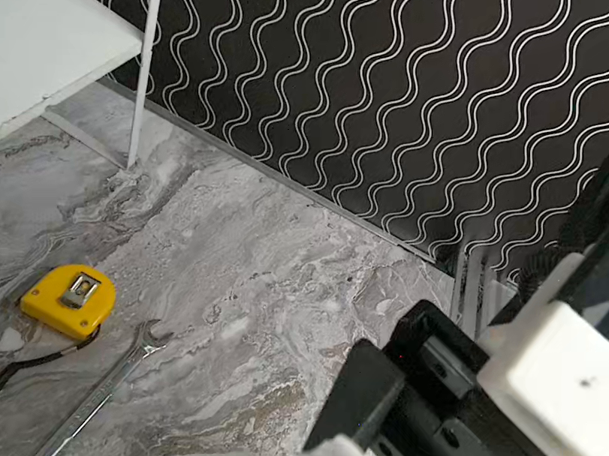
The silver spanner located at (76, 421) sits 458 mm from the camera.
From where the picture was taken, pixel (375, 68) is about 575 mm away.
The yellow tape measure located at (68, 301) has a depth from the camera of 489 mm.
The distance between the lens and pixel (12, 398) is 458 mm.
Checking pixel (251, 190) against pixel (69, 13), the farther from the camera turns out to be pixel (251, 190).
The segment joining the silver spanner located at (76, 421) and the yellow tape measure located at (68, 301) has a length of 94 mm.
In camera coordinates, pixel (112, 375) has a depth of 485 mm.
